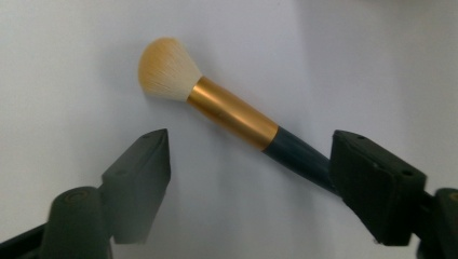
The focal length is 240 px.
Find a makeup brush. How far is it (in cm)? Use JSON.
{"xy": [172, 80], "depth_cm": 10.6}
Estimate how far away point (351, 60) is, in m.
0.129
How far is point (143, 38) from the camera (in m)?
0.127
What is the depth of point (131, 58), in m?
0.128
